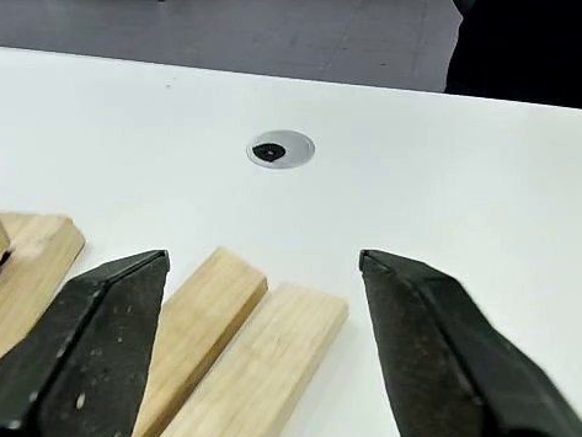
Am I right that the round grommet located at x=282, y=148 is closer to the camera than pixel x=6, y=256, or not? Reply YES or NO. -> NO
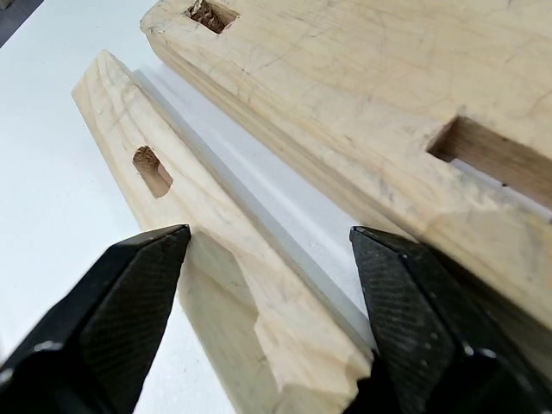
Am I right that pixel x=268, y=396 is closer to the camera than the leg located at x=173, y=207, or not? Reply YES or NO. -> YES
